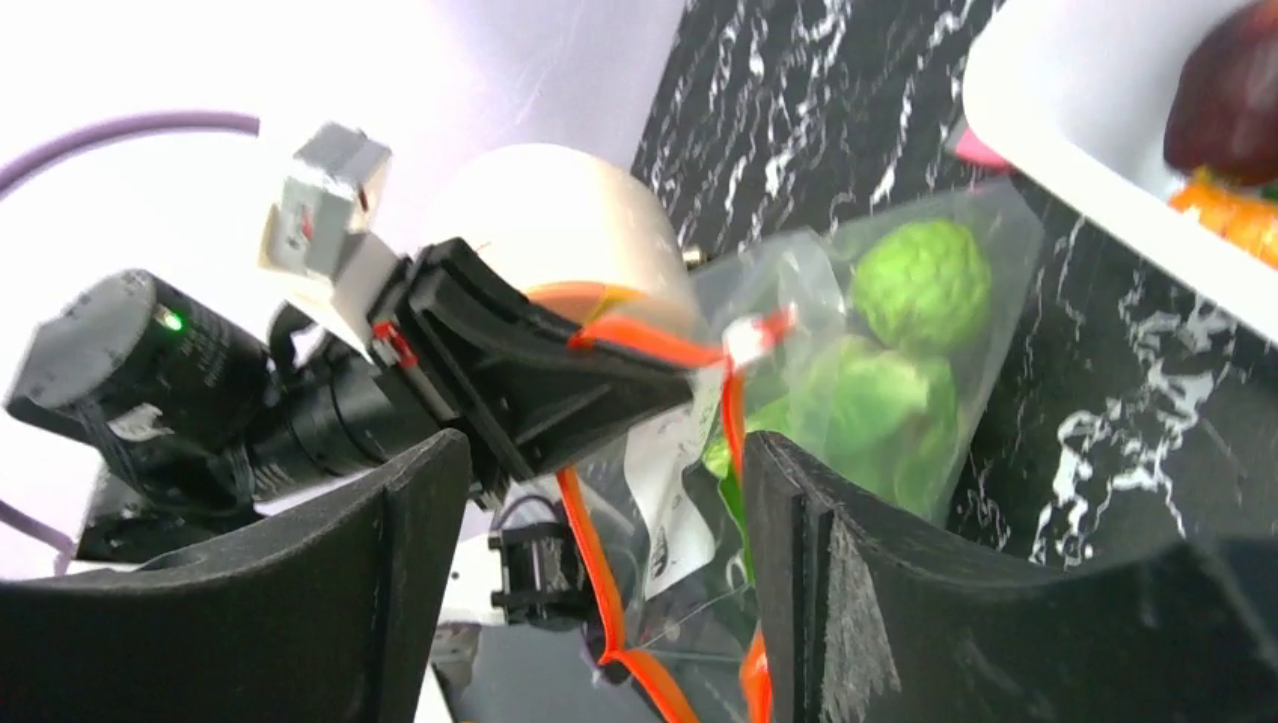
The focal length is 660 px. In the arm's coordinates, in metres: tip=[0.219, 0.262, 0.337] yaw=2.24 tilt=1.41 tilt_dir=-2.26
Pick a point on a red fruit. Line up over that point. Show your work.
Red fruit: at (1222, 121)
Going straight down, the gripper lands at: (1122, 556)
Error right in the picture: about 0.107 m
Error up in the picture: about 0.168 m
Picture right, in the arm's axes = (cos(yaw), sin(yaw)) = (cos(2.24), sin(2.24)) = (-0.620, 0.784)
Picture up, in the arm's axes = (-sin(yaw), cos(yaw)) = (-0.784, -0.620)
Move = error right * picture right + error up * picture up = 0.107 * (-0.620, 0.784) + 0.168 * (-0.784, -0.620) = (-0.198, -0.020) m
Goal = tip + move = (0.219, 0.262) + (-0.198, -0.020) = (0.021, 0.242) m
Length of the move = sqrt((-0.198)^2 + (-0.020)^2) = 0.199 m
Lined up before the move (within 0.02 m)? 0.199 >= 0.02, so no
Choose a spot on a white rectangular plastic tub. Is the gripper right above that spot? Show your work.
White rectangular plastic tub: at (1076, 61)
Going straight down, the gripper lands at: (1122, 556)
Error right in the picture: about 0.075 m, after correcting for the viewing angle (in raw pixels, the point is left of the landing spot)
Error up in the picture: about 0.207 m
Picture right, in the arm's axes = (cos(yaw), sin(yaw)) = (cos(2.24), sin(2.24)) = (-0.620, 0.784)
Picture up, in the arm's axes = (-sin(yaw), cos(yaw)) = (-0.784, -0.620)
Move = error right * picture right + error up * picture up = 0.075 * (-0.620, 0.784) + 0.207 * (-0.784, -0.620) = (-0.209, -0.070) m
Goal = tip + move = (0.219, 0.262) + (-0.209, -0.070) = (0.010, 0.192) m
Length of the move = sqrt((-0.209)^2 + (-0.070)^2) = 0.220 m
Lined up (within 0.02 m)? 0.220 >= 0.02, so no
